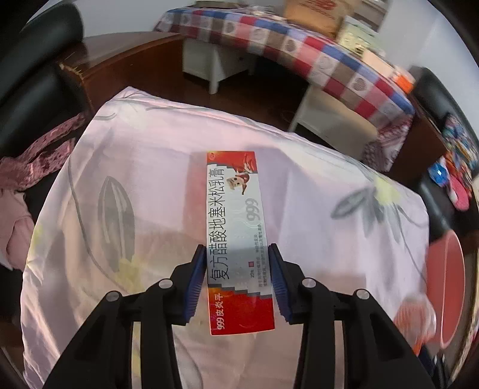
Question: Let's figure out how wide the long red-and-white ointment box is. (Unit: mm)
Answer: 38 millimeters

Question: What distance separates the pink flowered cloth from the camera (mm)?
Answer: 157 millimeters

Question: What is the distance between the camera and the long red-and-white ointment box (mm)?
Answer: 123 millimeters

